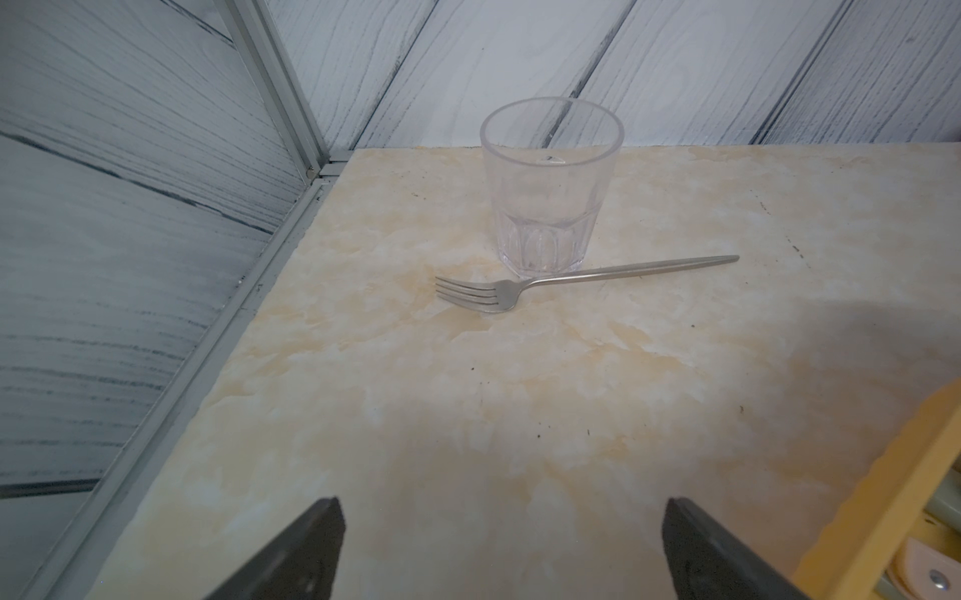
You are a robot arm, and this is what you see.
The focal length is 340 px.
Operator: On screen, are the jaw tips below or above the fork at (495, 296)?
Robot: below
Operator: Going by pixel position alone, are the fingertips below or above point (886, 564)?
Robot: above
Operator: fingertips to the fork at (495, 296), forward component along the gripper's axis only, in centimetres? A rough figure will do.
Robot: 15 centimetres
